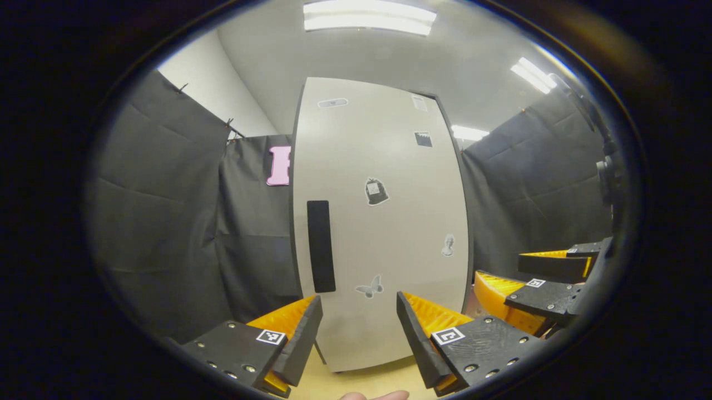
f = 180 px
Depth comparison of the spot at pixel (251, 192) and the spot at pixel (228, 276): the farther is the spot at pixel (251, 192).
In the comparison between the spot at pixel (251, 308) and the spot at pixel (245, 155), the closer to the camera is the spot at pixel (251, 308).
The spot at pixel (278, 233) has a depth from the camera of 27 centimetres.
In camera coordinates, the spot at pixel (282, 141) has a depth of 33 centimetres.
The spot at pixel (251, 184) sits 28 centimetres from the camera.
As the crow flies, the spot at pixel (251, 308) to the spot at pixel (251, 192) is 24 centimetres.
The distance separating the spot at pixel (228, 276) and the spot at pixel (251, 184) is roughly 19 centimetres.
